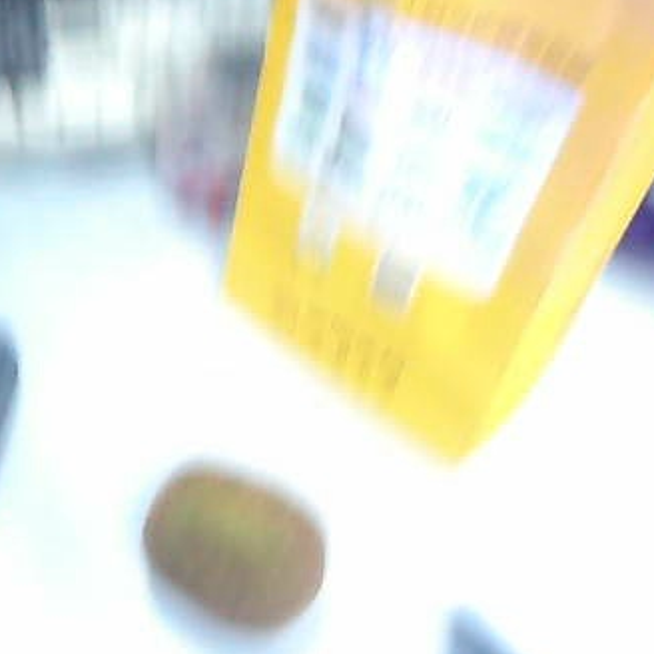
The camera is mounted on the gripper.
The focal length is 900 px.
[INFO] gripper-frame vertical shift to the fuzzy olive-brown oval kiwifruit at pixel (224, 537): Down 0.17 metres.
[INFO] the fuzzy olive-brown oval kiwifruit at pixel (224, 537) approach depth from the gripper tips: 0.17 metres.
